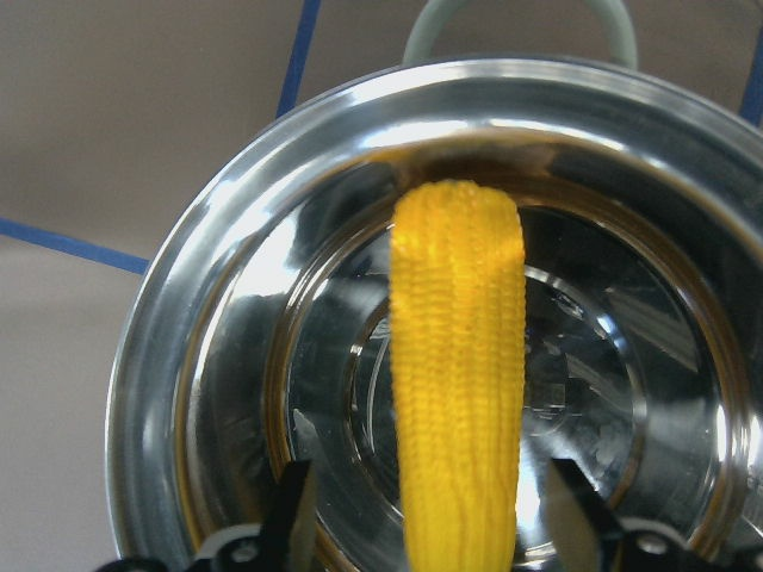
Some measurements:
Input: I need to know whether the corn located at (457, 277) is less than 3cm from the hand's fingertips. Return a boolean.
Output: false
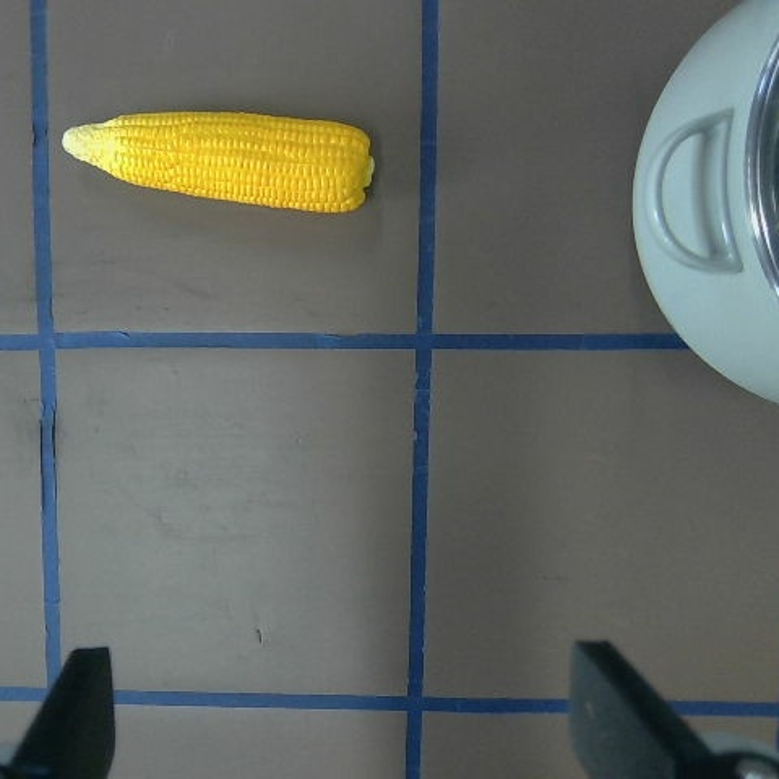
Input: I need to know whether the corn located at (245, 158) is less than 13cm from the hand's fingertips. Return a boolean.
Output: false
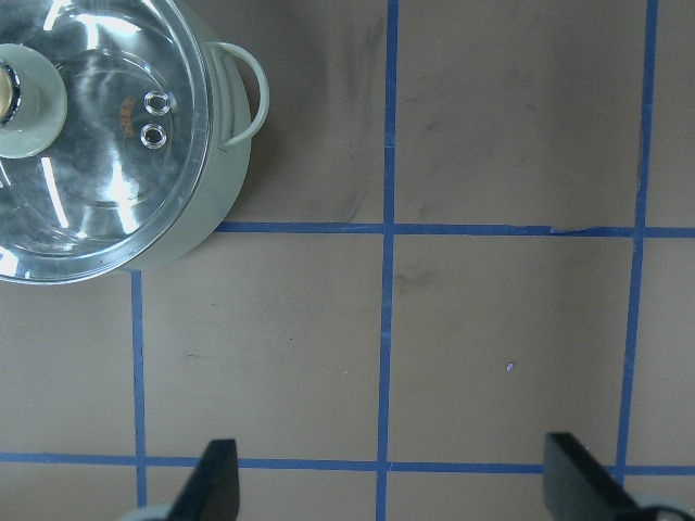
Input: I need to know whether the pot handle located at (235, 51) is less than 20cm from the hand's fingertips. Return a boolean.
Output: false
